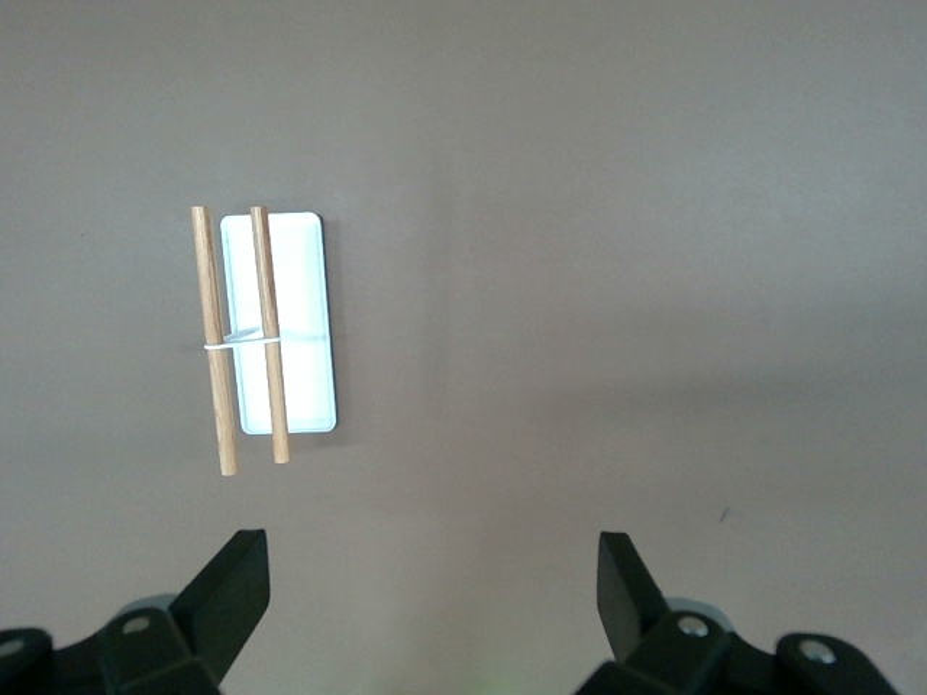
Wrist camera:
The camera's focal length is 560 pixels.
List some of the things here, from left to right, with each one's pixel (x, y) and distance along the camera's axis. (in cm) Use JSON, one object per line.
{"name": "wooden stick", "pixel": [219, 371], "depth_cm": 50.3}
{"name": "wooden stick", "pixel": [259, 215], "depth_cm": 49.2}

